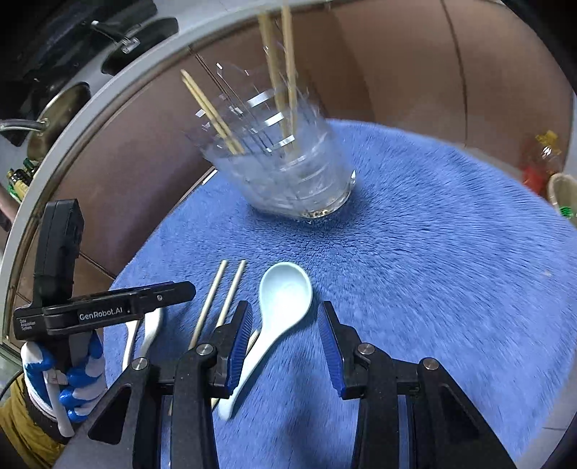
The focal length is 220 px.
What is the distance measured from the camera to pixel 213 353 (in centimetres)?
7.7

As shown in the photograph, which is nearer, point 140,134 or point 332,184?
point 332,184

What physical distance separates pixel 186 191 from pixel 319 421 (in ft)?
1.851

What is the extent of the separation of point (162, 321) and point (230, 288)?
4.51 inches

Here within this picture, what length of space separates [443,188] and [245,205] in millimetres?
249

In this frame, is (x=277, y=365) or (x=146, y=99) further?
(x=146, y=99)

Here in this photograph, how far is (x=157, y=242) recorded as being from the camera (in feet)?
1.239

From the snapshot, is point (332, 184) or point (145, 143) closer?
point (332, 184)

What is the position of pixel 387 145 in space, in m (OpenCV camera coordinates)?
(0.131, -0.136, 0.239)

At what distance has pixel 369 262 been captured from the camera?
174 mm

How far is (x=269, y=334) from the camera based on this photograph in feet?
0.558

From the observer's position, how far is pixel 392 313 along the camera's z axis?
0.144 m

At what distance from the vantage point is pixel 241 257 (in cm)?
24.7

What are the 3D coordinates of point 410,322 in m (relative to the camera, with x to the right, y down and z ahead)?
(0.089, 0.051, 0.134)

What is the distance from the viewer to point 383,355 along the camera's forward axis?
0.073 metres

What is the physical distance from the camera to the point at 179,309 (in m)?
0.247

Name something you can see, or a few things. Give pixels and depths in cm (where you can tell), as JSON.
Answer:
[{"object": "chopsticks", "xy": [230, 299], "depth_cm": 21.6}, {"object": "pale blue spoon", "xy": [279, 310], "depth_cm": 17.5}, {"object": "bottle", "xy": [547, 162]}]

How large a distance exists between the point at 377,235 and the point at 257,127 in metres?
0.138
